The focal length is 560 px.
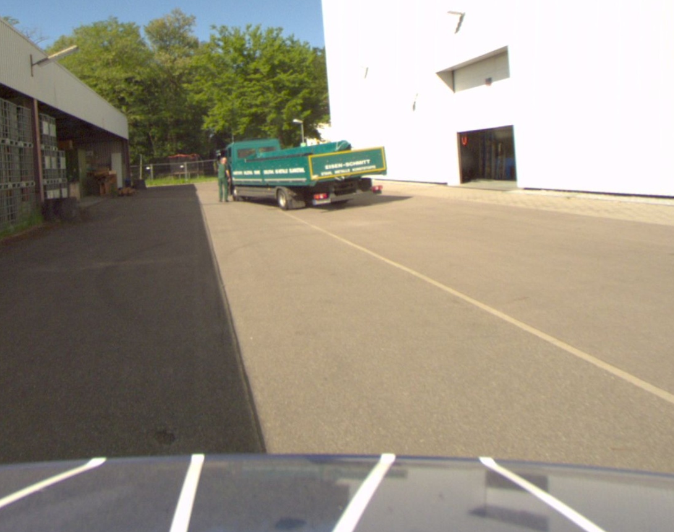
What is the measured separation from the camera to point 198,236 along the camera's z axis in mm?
12784

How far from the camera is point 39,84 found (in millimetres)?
15402

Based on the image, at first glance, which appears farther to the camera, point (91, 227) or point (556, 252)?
point (91, 227)

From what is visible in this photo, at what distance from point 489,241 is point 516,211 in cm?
409

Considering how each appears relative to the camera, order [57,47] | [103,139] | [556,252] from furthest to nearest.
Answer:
[57,47] → [103,139] → [556,252]

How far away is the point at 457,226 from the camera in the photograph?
13.1 meters

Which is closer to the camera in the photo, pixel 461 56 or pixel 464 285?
pixel 464 285

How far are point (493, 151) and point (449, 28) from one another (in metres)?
6.26

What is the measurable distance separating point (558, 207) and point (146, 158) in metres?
44.2

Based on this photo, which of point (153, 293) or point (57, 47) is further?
point (57, 47)

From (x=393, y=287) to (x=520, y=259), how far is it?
2.46 m

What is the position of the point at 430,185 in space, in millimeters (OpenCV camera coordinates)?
(3545, -3375, 24509)

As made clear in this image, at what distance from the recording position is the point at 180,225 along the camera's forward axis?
15142 millimetres

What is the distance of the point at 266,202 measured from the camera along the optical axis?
23.7m

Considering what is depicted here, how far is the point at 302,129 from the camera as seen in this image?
52.1 meters

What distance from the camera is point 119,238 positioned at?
42.0ft

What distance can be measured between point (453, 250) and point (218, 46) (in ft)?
168

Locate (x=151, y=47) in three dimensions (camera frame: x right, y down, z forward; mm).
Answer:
(-20852, -24418, 58275)

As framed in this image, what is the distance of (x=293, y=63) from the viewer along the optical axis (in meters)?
52.1

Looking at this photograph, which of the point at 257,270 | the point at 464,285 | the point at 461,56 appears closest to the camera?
the point at 464,285

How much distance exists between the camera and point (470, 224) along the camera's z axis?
13.3 metres

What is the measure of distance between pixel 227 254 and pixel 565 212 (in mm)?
7861

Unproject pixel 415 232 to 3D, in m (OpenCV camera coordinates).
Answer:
(1.49, -0.75, 12.69)
